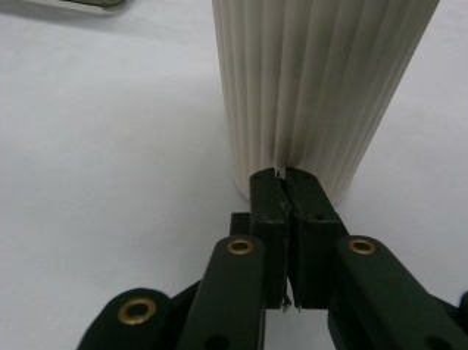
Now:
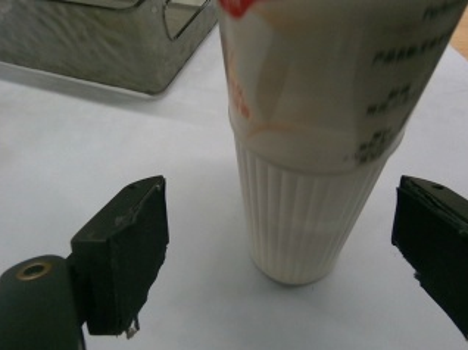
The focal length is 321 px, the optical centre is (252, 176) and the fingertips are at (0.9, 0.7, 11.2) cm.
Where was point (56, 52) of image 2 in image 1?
out of view
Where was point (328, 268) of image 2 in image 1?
[343, 194]
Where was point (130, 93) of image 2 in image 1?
[79, 8]
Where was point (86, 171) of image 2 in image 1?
[19, 95]
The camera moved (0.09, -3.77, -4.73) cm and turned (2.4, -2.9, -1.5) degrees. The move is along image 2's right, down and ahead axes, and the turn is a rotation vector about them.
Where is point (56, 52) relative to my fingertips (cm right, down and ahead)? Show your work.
Same point in image 1: out of view, so can't triangulate
Depth ≈ 27.0 cm
Right of the camera ≈ -16.7 cm
Down from the camera ≈ -10.5 cm
From the fingertips = (right, down, depth) − fingertips = (-16.7, -10.5, 27.0) − (0.9, 0.7, 11.2) = (-17.6, -11.2, 15.8) cm
Between the fingers? no
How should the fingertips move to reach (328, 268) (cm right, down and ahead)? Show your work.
Same point in image 1: (343, 194)
Lens distortion: small
Without the rotation = (343, 194) rotated by (-2.4, 2.9, 1.5) degrees = (360, 211)
Shift in y = 211 − 268 = -57 px
Pixels from centre = 211 − 176 = 35 px
Depth = (focal length × move down − pixels from centre × move ahead) / shift = (321 × (-3.77) − 35 × (-4.73)) / (-57) = (-1210.17 − (-165.55)) / (-57) = -1044.62 / (-57) = 18.3 cm
Right of the camera = (x − centre x) × depth / focal length = (328 − 252) × 18.3 / 321 = 4.3 cm
Down from the camera = (y − centre y) × depth / focal length = (268 − 176) × 18.3 / 321 = 5.2 cm
From the fingertips = (right, down, depth) − fingertips = (4.3, 5.2, 18.3) − (0.9, 0.7, 11.2) = (3.4, 4.5, 7.1) cm
Between the fingers? no
